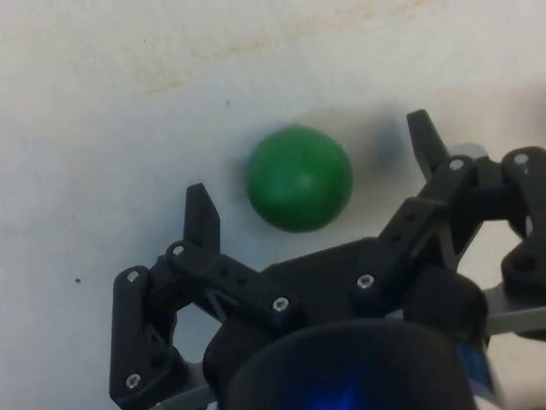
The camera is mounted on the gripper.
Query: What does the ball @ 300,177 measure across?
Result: Approx. 1.7 in.
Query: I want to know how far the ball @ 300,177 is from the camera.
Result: Approx. 8.8 in.
